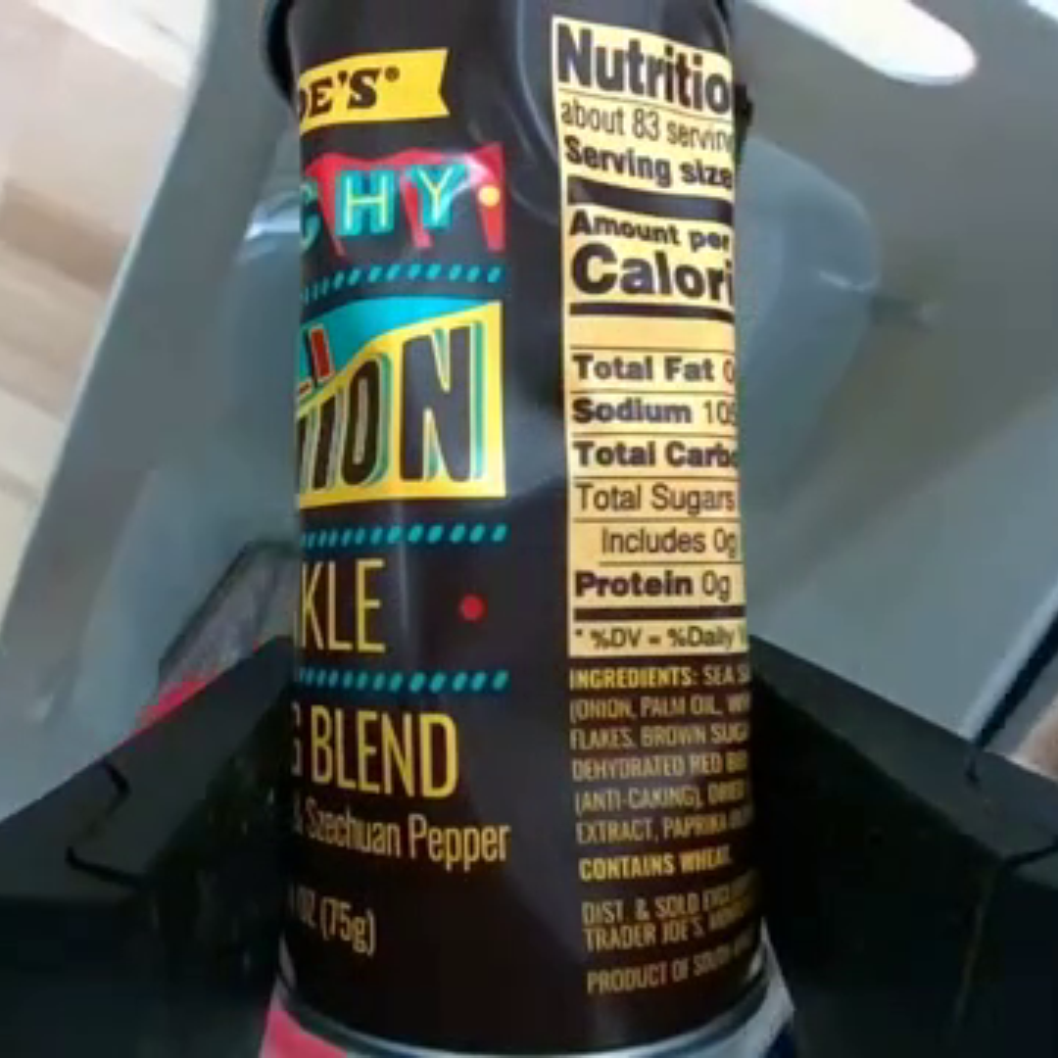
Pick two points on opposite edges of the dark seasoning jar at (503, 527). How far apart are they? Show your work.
True size ≈ 3.7 cm
Edge pixels: (302, 531), (737, 524)
Size in the image = √((737 − 302)² + (531 − 524)²) = 435 px
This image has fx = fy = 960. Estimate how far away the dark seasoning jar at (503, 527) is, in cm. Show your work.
Depth = focal length × true size / size in the image = 960 × 3.7 / 435 = 8.2 cm
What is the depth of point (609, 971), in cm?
7.3
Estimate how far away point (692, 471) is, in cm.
8.0
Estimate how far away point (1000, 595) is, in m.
0.14
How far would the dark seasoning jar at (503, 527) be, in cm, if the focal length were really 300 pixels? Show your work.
Depth = focal length × true size / size in the image = 300 × 3.7 / 435 = 2.6 cm
